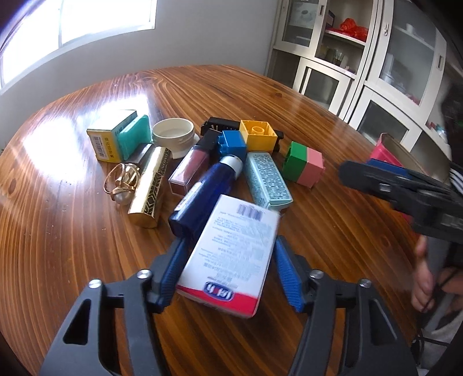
Could you tell me whether the white carton at (x=231, y=254) would fit into a gap 90 mm wide? Reply YES or NO.
YES.

I want to know how far the yellow-and-teal box at (x=104, y=144) is from the camera.
156 mm.

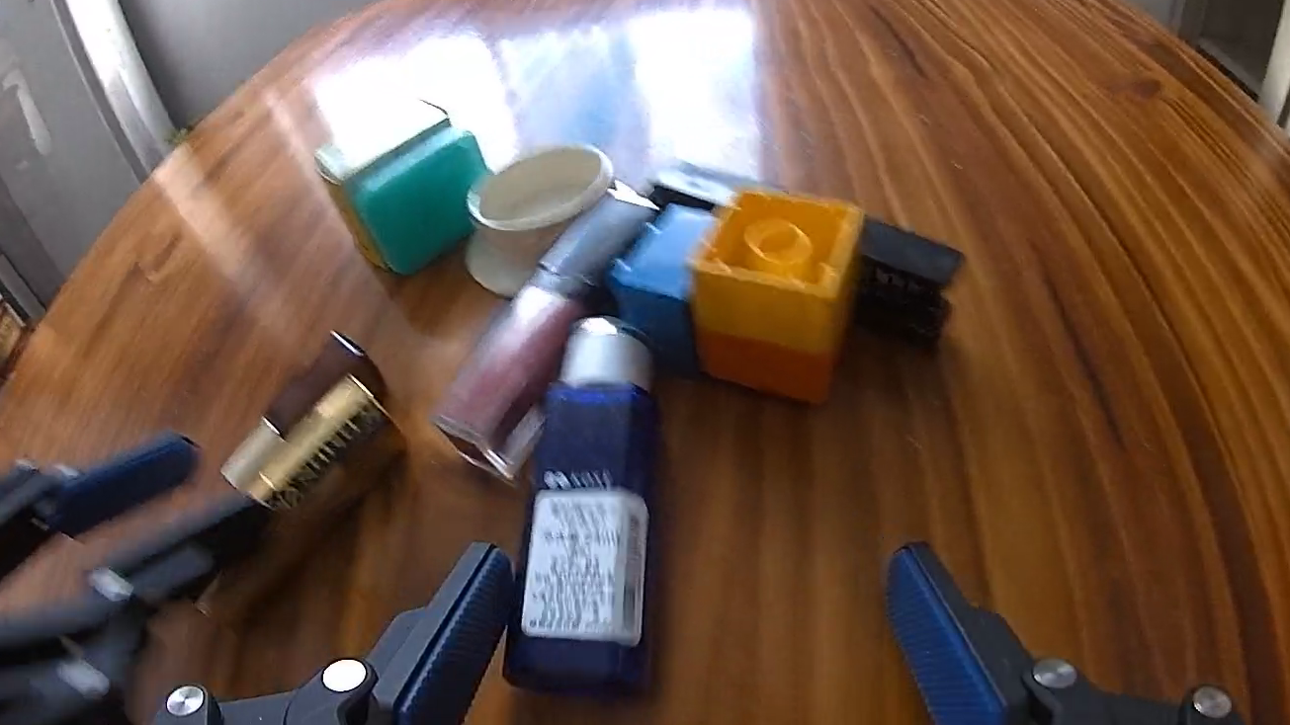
I want to know how far the navy bottle at (x=597, y=496) is from the camera.
121 mm.

